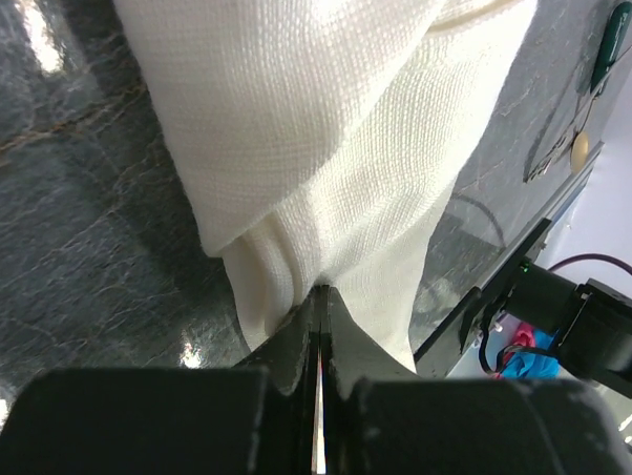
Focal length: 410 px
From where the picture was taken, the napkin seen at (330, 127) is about 89 mm away.
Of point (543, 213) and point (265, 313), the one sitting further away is point (543, 213).
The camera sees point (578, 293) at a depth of 400 mm.
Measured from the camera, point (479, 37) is 108 mm away.
